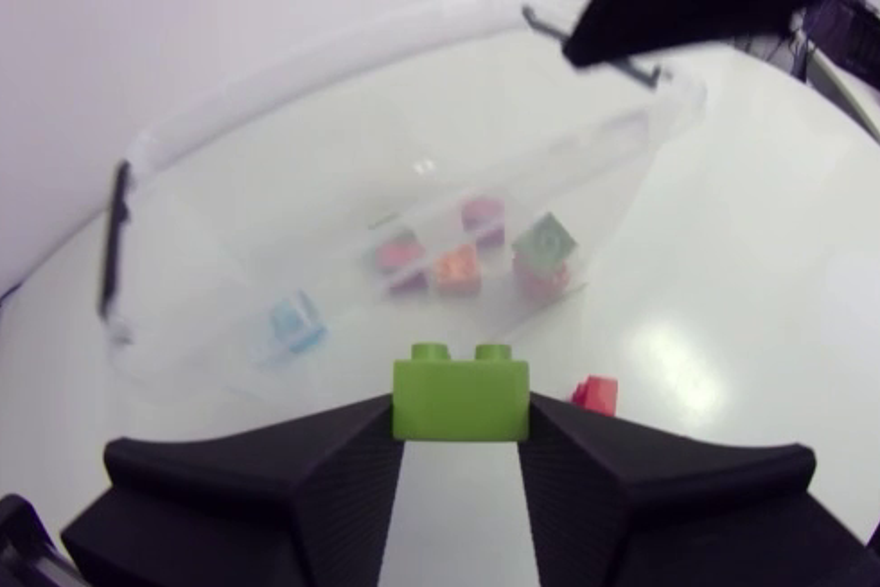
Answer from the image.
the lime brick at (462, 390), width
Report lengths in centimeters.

2 cm

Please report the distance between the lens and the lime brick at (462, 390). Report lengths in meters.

0.10 m

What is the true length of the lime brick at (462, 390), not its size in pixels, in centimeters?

3 cm

